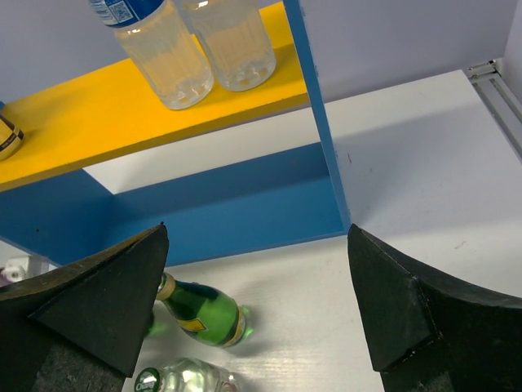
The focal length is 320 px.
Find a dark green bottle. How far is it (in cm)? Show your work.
Pixel: (210, 318)
Endpoints: (192, 337), (209, 287)
Apparent span = √((209 − 192)² + (337 − 287)²) = 53 px
Real span ≈ 6.3 cm
Distance from the camera = focal length × real span ÷ apparent span = 320 × 6.3 ÷ 53 = 38.0 cm
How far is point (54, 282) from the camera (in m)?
0.081
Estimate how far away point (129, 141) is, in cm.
33.6
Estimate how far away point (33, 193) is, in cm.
52.4
